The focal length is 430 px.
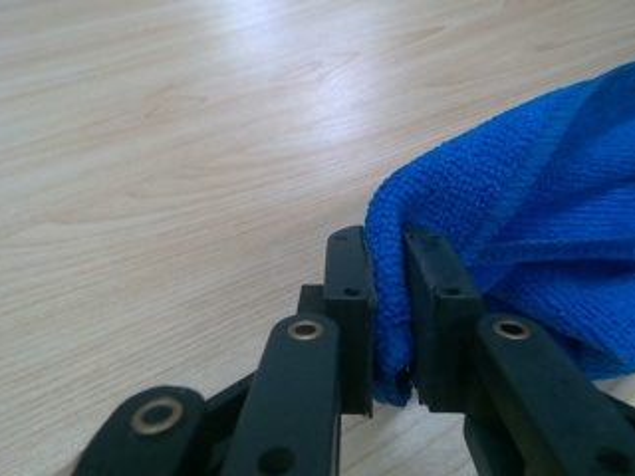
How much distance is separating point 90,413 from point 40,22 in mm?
269

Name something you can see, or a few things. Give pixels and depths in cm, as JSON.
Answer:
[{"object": "blue cloth", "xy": [552, 199], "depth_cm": 11.4}]

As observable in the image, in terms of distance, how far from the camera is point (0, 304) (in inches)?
6.27

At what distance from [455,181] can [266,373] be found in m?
0.07

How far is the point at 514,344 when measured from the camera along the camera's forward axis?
0.213 feet

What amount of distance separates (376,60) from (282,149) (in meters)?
0.10

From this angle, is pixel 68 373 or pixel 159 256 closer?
pixel 68 373

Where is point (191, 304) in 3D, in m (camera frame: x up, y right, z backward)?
(-0.024, -0.046, -0.159)

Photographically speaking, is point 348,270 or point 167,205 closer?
point 348,270

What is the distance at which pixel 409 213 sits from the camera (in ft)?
0.37

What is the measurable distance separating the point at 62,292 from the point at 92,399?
45 millimetres

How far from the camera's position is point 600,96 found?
113mm

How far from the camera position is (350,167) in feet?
0.67

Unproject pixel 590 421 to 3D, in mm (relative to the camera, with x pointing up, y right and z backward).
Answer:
(-22, 33, -49)

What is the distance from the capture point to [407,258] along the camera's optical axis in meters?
0.10

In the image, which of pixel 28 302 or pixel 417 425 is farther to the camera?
pixel 28 302

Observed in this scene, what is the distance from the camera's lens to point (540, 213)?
0.373 feet

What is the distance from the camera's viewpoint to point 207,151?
21.0cm
